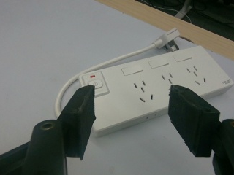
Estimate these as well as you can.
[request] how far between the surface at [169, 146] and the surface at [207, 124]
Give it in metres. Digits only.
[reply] 0.144
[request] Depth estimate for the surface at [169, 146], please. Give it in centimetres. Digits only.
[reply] 20.0
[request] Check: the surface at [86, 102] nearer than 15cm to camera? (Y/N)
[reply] Y.
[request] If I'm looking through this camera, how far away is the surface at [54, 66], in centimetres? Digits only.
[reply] 25.8
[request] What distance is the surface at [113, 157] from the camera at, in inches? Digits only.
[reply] 7.4
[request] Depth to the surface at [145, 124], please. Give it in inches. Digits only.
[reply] 8.4
